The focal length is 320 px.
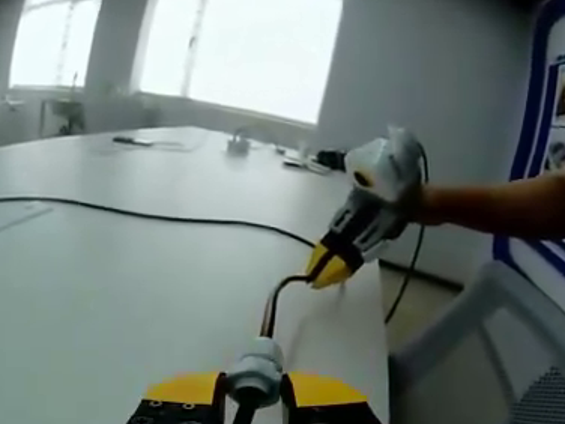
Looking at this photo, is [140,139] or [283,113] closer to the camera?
[140,139]

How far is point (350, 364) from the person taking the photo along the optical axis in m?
0.306

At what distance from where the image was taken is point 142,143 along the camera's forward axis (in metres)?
1.150

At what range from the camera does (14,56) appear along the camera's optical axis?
2879 mm

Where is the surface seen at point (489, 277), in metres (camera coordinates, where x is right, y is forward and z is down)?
(0.214, 0.272, 0.063)

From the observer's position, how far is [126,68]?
2586 mm

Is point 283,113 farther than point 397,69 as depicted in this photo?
Yes

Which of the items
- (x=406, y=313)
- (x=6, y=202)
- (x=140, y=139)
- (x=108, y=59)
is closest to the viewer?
(x=6, y=202)

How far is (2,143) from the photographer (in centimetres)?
230.6

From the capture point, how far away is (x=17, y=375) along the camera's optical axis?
167mm

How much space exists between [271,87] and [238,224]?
2.131m

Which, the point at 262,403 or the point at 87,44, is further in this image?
the point at 87,44

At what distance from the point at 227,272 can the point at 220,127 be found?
2383 millimetres

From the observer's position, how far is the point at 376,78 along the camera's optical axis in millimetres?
2234

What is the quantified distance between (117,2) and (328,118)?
2442 millimetres

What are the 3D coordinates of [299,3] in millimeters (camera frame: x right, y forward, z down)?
(180, 2213, -1708)

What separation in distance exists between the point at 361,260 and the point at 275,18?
2556 millimetres

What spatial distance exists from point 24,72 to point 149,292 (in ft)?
15.016

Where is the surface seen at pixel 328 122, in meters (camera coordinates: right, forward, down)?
(0.366, 2.417, -0.700)

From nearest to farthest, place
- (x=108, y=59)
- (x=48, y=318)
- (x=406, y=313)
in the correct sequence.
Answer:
(x=48, y=318) < (x=406, y=313) < (x=108, y=59)

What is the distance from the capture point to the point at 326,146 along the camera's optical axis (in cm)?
246.6

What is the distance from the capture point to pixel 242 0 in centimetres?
229.2

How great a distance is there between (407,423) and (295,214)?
0.551 m
